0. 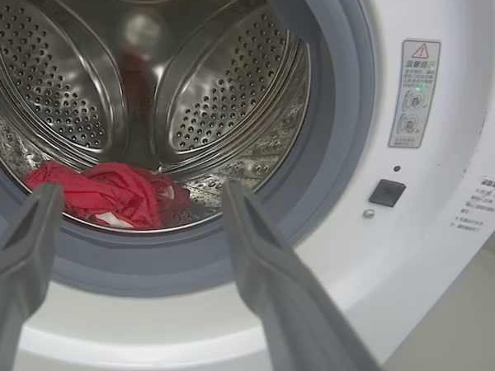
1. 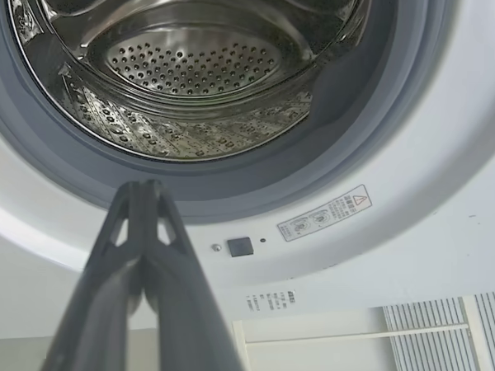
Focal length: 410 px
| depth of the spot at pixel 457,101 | 33 cm |
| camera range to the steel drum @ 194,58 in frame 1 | 70 cm |
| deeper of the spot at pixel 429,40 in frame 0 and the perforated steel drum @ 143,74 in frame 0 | The perforated steel drum @ 143,74 in frame 0 |
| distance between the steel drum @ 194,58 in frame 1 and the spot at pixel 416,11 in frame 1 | 48 cm |
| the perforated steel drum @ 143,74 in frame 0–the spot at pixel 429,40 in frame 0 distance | 47 cm |
